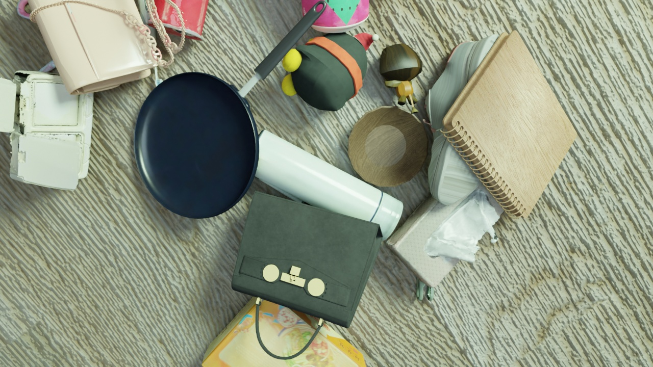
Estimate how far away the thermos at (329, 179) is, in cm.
67.0
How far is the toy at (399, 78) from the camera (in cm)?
65.6
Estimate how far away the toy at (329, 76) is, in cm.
63.5
